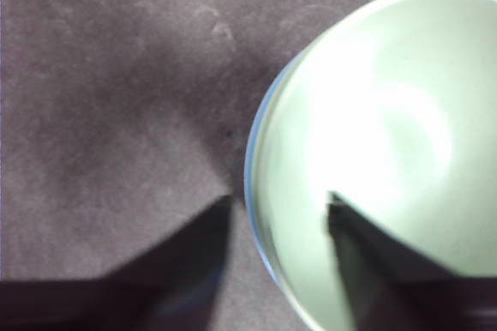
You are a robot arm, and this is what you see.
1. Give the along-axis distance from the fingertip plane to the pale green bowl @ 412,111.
About 3.0 inches.
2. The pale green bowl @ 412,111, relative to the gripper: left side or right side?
Right.
